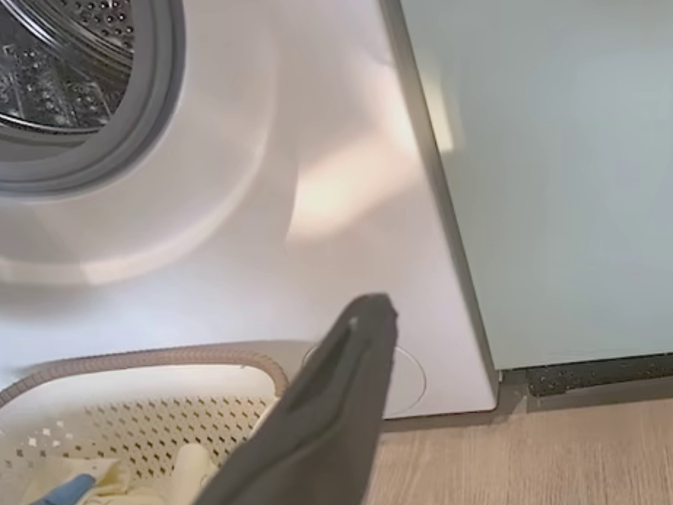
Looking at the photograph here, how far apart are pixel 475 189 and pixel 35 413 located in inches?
17.92

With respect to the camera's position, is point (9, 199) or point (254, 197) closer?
point (254, 197)

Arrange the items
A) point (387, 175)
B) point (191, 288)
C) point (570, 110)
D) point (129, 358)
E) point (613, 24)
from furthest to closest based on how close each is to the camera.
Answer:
point (129, 358)
point (191, 288)
point (387, 175)
point (570, 110)
point (613, 24)

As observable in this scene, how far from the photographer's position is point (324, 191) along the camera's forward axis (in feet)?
1.799

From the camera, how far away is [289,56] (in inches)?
19.13

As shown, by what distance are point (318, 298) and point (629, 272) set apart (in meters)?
0.255

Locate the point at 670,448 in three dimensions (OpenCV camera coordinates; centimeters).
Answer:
(29.4, 18.0, 60.1)

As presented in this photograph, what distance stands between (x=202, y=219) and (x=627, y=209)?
33.0cm

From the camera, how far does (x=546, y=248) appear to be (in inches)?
21.17

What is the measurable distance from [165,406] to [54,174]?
0.754 feet

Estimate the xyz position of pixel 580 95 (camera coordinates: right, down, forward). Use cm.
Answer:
(15.8, -10.5, 45.3)

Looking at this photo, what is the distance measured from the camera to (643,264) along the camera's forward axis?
527 mm

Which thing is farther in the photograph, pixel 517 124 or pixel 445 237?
pixel 445 237

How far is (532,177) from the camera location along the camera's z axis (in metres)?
0.500

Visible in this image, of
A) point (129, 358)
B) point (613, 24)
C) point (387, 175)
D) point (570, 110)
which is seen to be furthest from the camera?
point (129, 358)

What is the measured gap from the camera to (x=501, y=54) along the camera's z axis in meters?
0.449

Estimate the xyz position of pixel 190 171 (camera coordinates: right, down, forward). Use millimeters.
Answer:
(-105, -62, 588)

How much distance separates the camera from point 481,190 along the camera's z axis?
51.8 centimetres

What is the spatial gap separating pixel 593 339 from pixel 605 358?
30 millimetres

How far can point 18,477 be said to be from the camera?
72.8cm

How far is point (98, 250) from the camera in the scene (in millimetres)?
658

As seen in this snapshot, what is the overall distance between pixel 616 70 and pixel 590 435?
0.361m

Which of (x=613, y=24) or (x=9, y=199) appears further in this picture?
(x=9, y=199)
